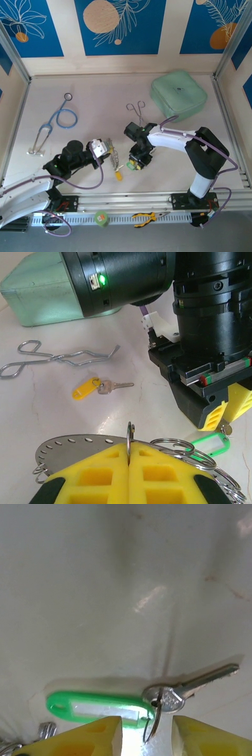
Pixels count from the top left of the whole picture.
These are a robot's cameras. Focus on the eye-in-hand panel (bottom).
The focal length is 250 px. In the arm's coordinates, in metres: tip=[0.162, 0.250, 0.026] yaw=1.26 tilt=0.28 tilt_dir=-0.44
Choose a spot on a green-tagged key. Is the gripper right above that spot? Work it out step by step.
Green-tagged key: at (101, 706)
Going straight down, the gripper lands at: (149, 695)
Offset right in the picture ~ -0.022 m
Offset up in the picture ~ -0.010 m
Picture right, in the arm's axes = (cos(yaw), sin(yaw)) = (cos(1.26), sin(1.26)) = (0.306, 0.952)
Picture up, in the arm's axes = (-sin(yaw), cos(yaw)) = (-0.952, 0.306)
Move = offset right * picture right + offset up * picture up = -0.022 * (0.306, 0.952) + (-0.010) * (-0.952, 0.306) = (0.003, -0.024) m
New position = tip + move = (0.162, 0.250) + (0.003, -0.024) = (0.165, 0.226) m
Distance to move = sqrt(0.003**2 + (-0.024)**2) = 0.024 m
Lined up (within 0.02 m)? 0.024 >= 0.02, so no
